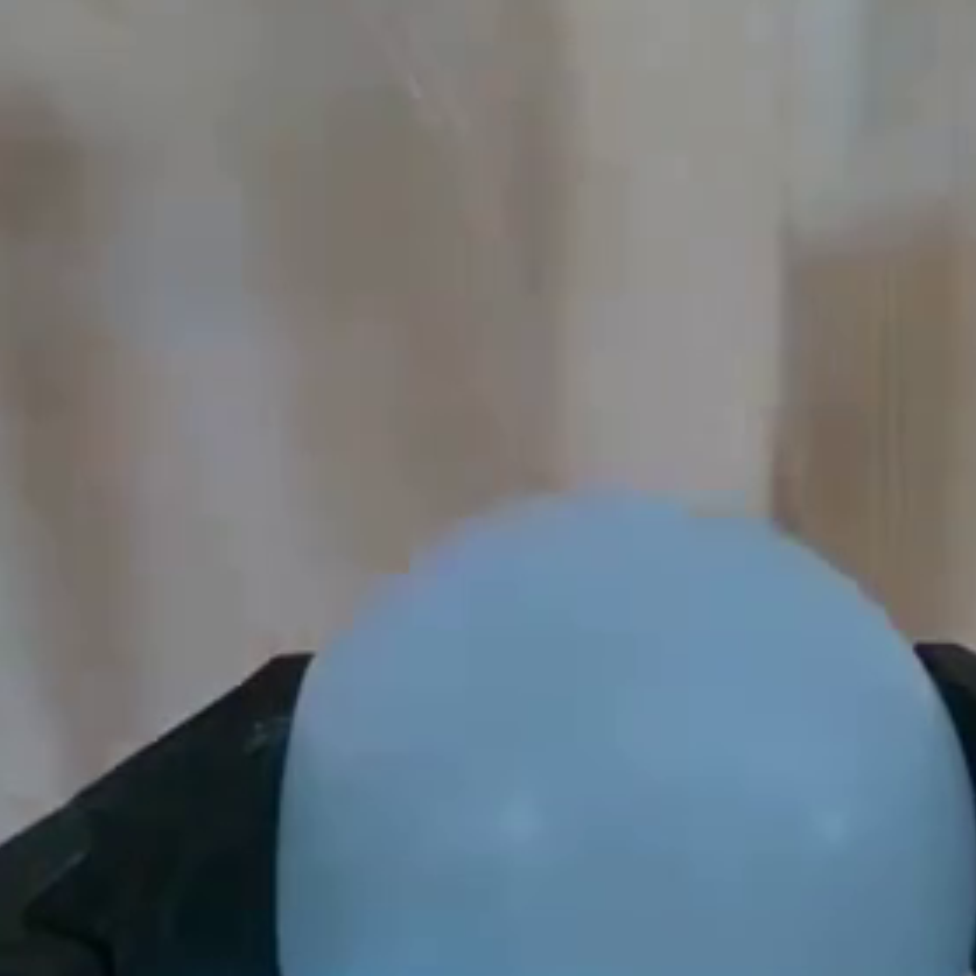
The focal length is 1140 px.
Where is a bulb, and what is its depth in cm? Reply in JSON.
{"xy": [634, 844], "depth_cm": 7.8}
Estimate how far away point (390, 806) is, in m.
0.080
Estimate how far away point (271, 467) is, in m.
0.212
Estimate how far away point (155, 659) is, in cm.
22.1
